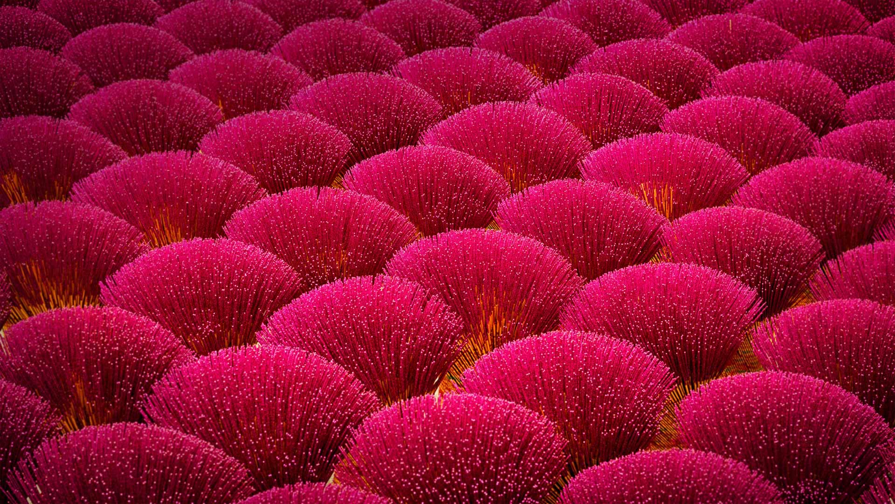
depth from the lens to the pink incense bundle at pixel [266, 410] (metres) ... 2.90
